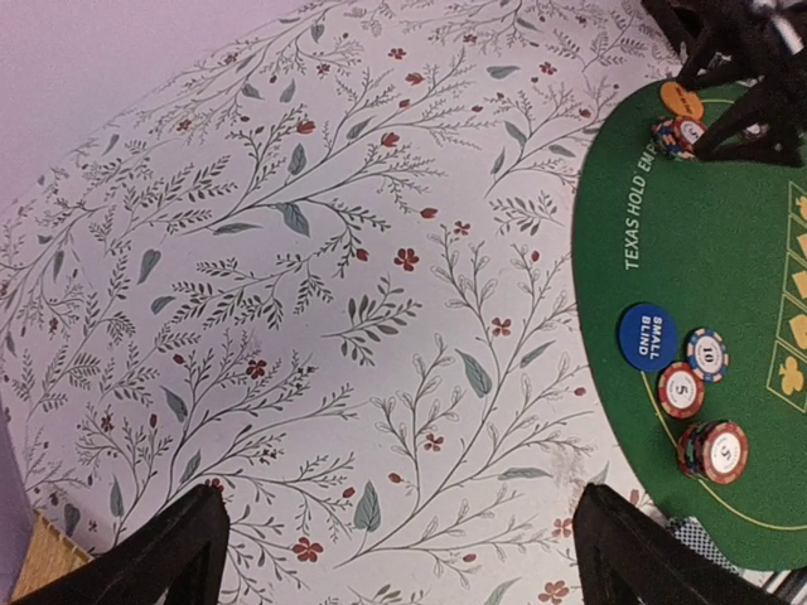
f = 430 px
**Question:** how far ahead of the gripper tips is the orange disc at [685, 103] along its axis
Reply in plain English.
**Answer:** Around 12.3 inches forward.

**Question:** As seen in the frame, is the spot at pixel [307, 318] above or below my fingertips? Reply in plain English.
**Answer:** The spot at pixel [307, 318] appears above the fingertips in the frame.

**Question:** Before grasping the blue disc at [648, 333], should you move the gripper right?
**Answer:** yes

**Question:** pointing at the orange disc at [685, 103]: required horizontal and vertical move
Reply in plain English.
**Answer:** Approximately 10.8 inches to the right and 4.6 inches up.

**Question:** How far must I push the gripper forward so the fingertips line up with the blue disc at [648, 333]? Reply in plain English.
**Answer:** Something like 6.5 inches.

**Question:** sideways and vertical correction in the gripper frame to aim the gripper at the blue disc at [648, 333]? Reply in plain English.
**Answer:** To center the blue disc at [648, 333] on the tool axis, the gripper moves 6.7 inches to the right and 1.9 inches down.

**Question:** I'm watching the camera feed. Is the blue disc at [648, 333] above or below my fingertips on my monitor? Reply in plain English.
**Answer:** The blue disc at [648, 333] appears above the fingertips in the photo.

